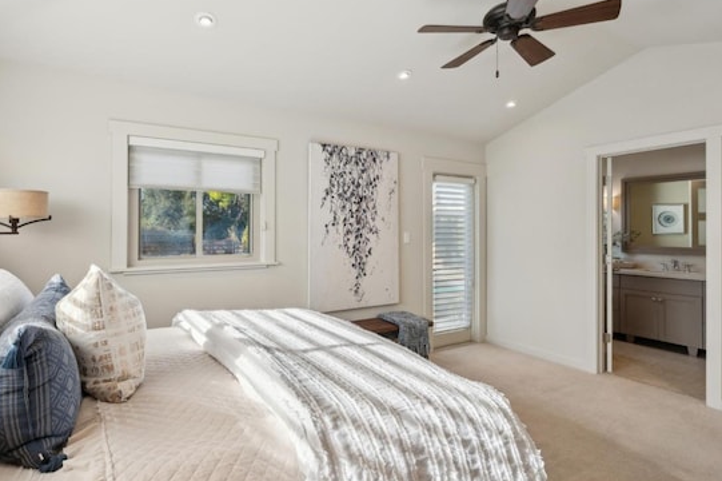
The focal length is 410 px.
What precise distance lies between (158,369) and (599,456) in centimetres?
251

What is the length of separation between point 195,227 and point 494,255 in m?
3.36

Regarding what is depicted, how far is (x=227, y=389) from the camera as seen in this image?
140 cm

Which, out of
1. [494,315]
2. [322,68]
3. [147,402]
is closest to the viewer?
[147,402]

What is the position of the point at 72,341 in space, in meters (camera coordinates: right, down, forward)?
(-0.91, 0.32, 1.24)

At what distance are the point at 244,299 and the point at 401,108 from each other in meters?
2.28

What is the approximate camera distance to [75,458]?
965 millimetres

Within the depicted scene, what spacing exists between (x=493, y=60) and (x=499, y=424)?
9.74ft

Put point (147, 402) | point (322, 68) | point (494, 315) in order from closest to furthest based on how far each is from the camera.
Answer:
point (147, 402) < point (322, 68) < point (494, 315)

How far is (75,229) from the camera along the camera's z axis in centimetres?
277

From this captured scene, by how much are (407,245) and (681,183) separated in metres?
3.49

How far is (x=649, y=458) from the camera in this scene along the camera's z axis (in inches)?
97.7

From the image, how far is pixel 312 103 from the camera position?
3602 mm

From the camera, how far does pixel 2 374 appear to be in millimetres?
935

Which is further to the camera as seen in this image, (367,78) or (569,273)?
(569,273)

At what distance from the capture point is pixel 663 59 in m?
3.55

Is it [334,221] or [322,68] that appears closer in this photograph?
[322,68]

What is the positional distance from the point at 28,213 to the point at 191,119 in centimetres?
135

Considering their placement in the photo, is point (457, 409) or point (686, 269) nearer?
point (457, 409)

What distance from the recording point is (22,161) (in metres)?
2.61

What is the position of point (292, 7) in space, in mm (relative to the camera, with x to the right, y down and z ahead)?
(-426, -1441, 2530)

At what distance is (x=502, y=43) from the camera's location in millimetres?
3181

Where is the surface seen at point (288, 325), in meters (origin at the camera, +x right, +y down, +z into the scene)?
(-0.39, 0.45, 2.18)
